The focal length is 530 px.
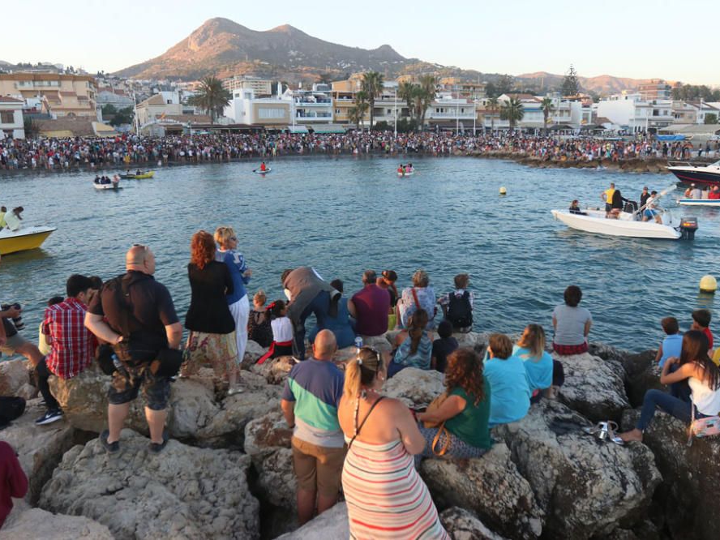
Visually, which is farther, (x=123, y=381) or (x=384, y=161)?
(x=384, y=161)

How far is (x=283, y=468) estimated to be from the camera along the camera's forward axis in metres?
5.56

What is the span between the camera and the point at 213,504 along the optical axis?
16.9 feet

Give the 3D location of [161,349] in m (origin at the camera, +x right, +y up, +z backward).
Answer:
(-1.94, -0.77, -5.25)

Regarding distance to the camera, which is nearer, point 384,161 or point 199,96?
point 384,161

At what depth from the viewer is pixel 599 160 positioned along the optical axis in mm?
55737

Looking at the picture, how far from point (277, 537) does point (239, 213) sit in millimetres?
27179

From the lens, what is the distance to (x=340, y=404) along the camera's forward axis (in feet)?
12.7

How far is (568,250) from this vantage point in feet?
70.9

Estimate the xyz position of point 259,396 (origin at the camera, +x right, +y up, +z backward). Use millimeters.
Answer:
(-1271, -1600, -6742)

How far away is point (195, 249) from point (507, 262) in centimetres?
1626

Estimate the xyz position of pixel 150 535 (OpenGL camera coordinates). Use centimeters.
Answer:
(-175, -222, -449)

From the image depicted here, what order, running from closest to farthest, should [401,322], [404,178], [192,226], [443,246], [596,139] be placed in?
[401,322] → [443,246] → [192,226] → [404,178] → [596,139]

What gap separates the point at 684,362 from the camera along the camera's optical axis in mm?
5504

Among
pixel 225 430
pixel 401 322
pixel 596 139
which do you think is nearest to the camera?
pixel 225 430

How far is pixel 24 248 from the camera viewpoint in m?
21.8

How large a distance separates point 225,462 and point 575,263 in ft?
56.2

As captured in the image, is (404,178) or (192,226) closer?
(192,226)

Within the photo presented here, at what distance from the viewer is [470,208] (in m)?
32.2

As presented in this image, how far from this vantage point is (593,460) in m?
5.42

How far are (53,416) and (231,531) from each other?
274cm

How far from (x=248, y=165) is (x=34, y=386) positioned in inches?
2087

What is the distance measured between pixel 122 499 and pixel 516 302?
13.0 metres
